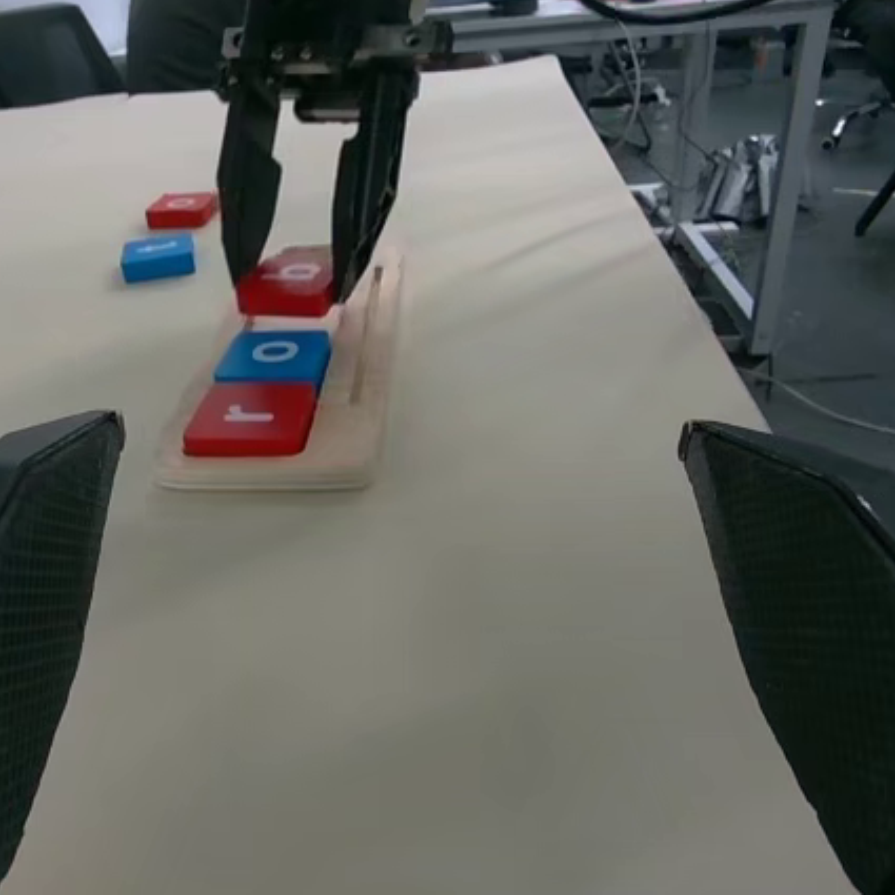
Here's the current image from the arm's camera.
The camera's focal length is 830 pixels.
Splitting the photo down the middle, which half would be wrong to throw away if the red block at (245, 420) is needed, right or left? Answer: left
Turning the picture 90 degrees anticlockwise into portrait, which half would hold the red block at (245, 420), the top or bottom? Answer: bottom
